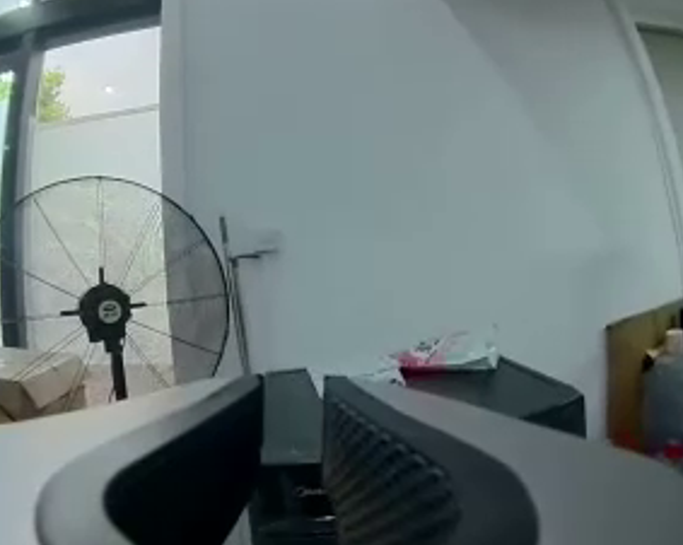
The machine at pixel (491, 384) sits 741mm from the camera.
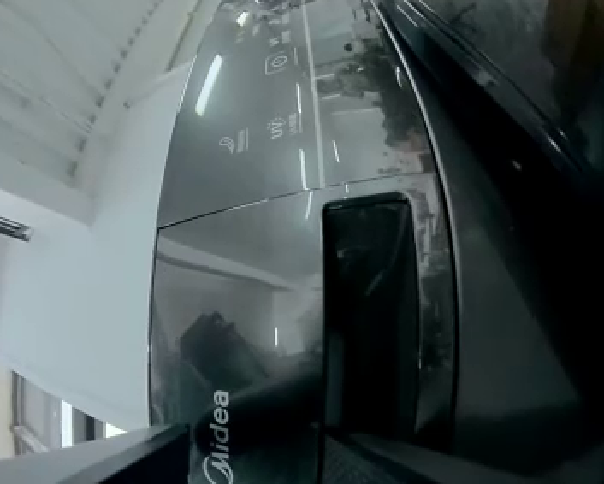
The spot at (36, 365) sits 1129mm from the camera.
